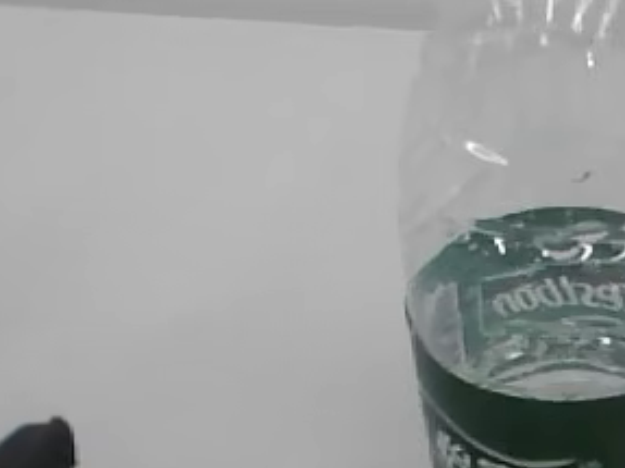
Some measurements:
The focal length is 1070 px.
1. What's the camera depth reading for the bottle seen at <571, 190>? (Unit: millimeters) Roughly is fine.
approx. 166mm
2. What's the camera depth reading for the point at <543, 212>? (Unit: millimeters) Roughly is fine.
approx. 168mm
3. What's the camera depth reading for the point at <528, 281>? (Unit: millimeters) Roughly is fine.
approx. 172mm
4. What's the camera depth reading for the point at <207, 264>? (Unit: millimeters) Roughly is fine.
approx. 348mm
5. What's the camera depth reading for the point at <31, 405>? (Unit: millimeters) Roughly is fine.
approx. 305mm
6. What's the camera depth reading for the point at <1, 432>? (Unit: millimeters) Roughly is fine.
approx. 299mm
